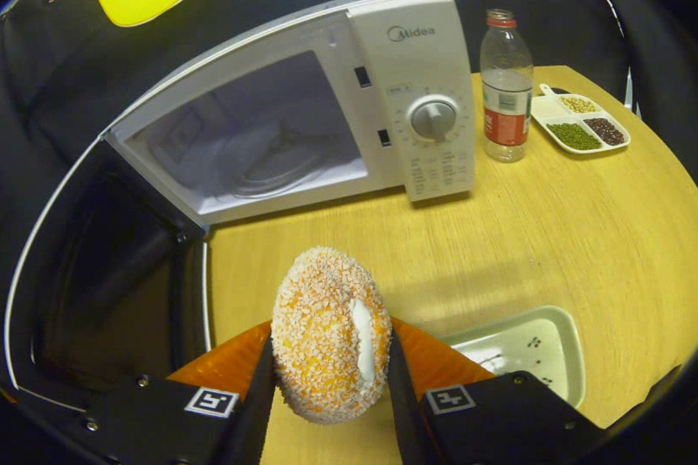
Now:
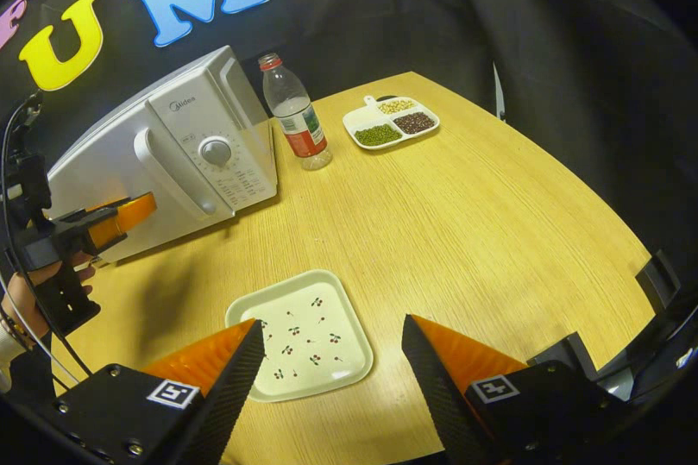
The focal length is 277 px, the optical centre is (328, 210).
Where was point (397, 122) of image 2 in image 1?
[589, 126]
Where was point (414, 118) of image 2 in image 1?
[602, 125]
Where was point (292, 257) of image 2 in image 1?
[505, 281]
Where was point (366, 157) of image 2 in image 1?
[565, 160]
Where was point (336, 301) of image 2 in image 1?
[556, 339]
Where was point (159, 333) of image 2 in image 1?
hidden
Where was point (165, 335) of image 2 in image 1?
hidden
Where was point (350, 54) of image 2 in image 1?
hidden
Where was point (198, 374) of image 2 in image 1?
on the gripper
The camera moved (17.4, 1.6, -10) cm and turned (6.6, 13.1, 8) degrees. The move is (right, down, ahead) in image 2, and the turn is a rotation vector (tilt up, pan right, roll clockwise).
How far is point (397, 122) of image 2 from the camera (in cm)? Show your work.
Same point in image 1: (589, 126)
Lens distortion: too large to triangulate
Estimated depth ≈ 45.0 cm
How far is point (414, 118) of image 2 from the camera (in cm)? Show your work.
Same point in image 1: (602, 125)
Lens distortion: too large to triangulate
Estimated depth ≈ 44.4 cm
